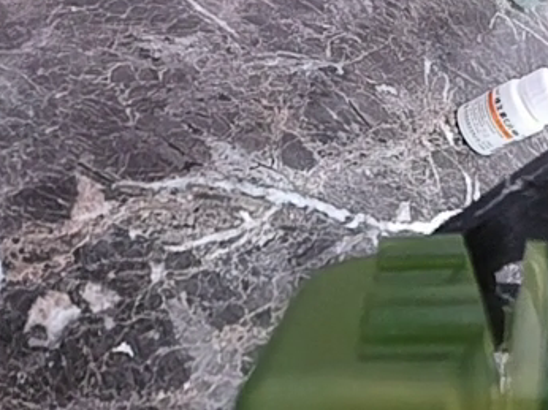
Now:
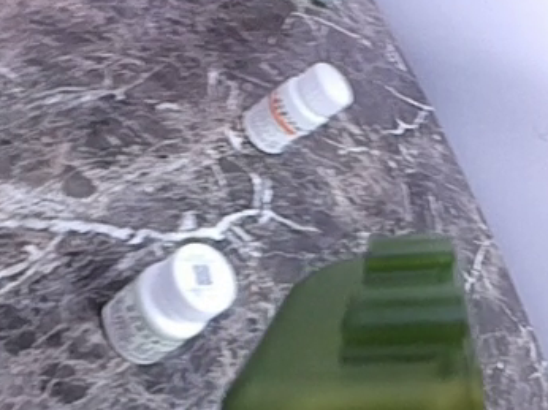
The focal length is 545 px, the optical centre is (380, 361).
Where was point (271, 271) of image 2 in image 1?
hidden
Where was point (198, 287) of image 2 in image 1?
hidden
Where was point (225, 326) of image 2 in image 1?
hidden
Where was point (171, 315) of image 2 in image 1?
hidden
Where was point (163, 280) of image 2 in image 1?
hidden
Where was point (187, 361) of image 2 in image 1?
hidden
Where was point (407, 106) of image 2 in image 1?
out of view
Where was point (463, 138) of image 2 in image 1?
out of view
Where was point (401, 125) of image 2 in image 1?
out of view
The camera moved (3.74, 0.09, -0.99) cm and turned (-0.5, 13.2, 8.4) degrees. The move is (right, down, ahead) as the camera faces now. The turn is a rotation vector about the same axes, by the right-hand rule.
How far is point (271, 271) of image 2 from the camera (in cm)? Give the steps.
Same point in image 1: hidden, so can't triangulate
Depth: about 28.0 cm
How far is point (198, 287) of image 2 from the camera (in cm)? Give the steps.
Same point in image 1: hidden, so can't triangulate
Depth: about 16.9 cm
